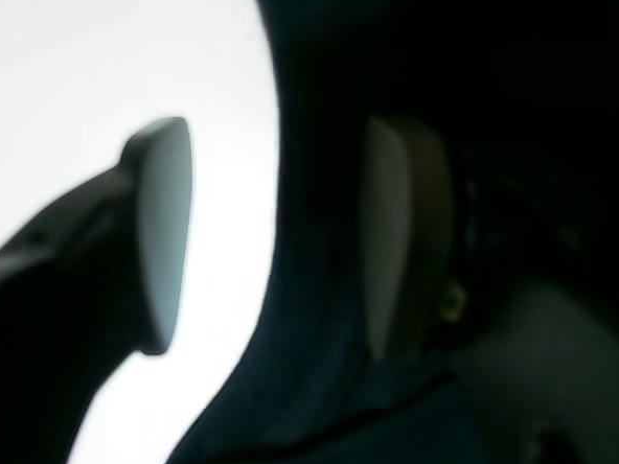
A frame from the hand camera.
(1) Depth to pixel x=109, y=38, please.
A: 720 mm
B: 80 mm
C: 346 mm
D: 166 mm
Solution: D
(2) Say the depth of pixel x=184, y=323.
A: 61 mm
B: 176 mm
C: 103 mm
Solution: B
(3) Estimate the real-world distance between pixel x=184, y=323 and pixel x=214, y=163.
A: 51 mm
B: 80 mm
C: 126 mm
D: 33 mm
Solution: A
(4) Give me the range from the camera to pixel x=216, y=324.
A: 100 mm
B: 172 mm
Solution: B
(5) Report the depth value at pixel x=232, y=318.
A: 170 mm
B: 82 mm
Solution: A
(6) I'm wondering how far pixel x=27, y=121 is from pixel x=109, y=38.
A: 44 mm
B: 91 mm
C: 21 mm
Solution: A
(7) Distance, pixel x=232, y=318 to pixel x=216, y=324 in millimetres?
Solution: 6 mm
(8) Give me the range from the camera to pixel x=27, y=121.
A: 183 mm
B: 310 mm
Solution: A
